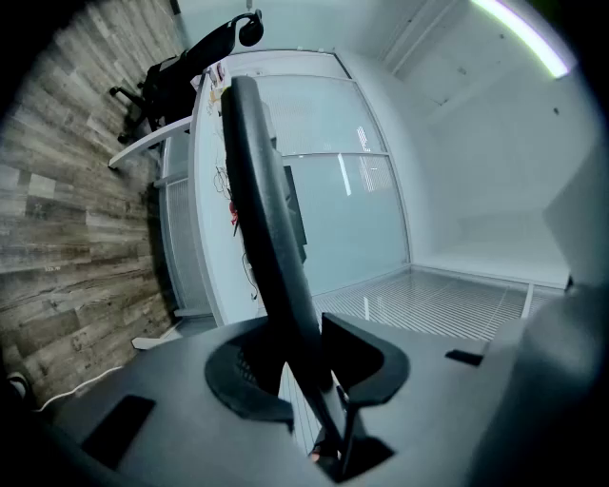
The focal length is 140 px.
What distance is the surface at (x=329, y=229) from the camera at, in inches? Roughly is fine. roughly 49in
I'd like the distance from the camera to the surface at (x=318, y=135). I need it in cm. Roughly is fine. roughly 123cm
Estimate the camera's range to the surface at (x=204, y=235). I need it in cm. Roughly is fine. roughly 50cm
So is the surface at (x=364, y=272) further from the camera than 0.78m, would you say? yes
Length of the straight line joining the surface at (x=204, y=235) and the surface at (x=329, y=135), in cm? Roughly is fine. roughly 146cm
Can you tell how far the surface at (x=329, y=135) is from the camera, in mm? roughly 1251mm
